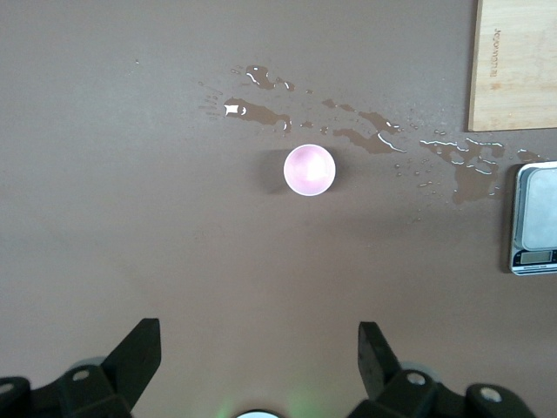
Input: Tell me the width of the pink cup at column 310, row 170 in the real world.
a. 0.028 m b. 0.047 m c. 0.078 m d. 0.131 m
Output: c
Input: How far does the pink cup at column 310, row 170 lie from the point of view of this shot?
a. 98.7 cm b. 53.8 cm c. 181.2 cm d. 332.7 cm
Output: b
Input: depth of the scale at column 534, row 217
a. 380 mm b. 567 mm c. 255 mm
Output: b
